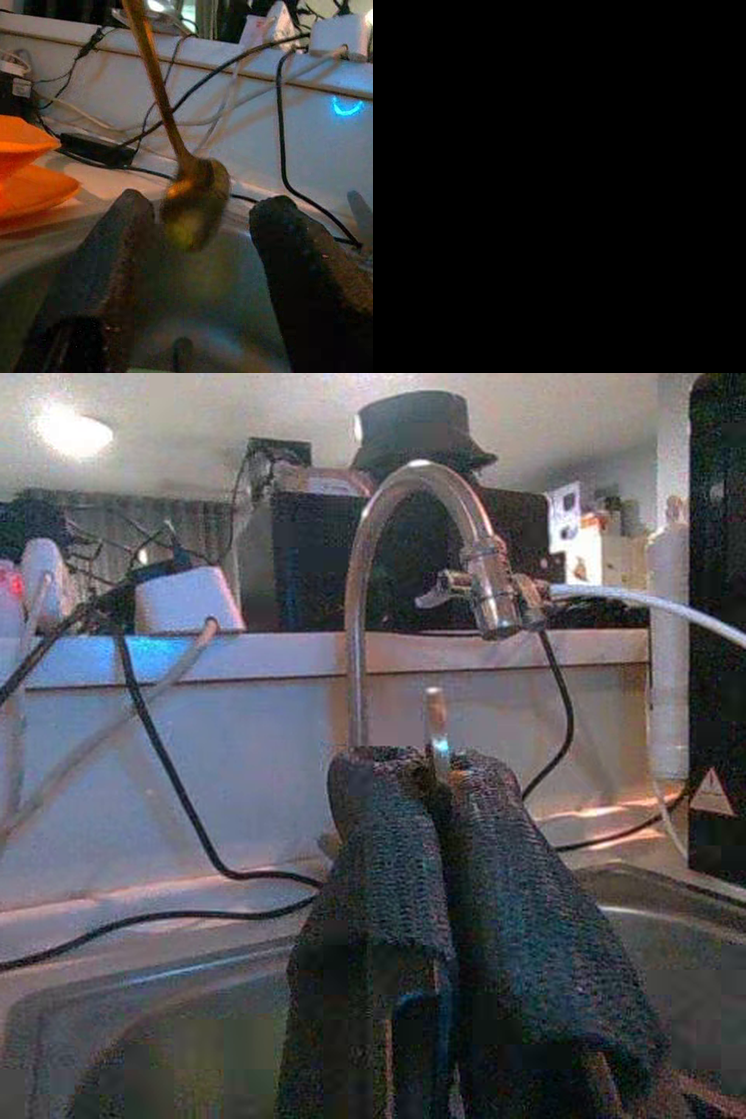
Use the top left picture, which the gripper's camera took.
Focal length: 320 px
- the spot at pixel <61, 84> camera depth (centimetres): 66.4
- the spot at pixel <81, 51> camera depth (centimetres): 54.7
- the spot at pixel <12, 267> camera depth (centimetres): 21.9
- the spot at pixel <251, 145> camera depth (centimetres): 48.8
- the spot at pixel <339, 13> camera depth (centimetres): 40.9
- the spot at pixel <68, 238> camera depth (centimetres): 27.9
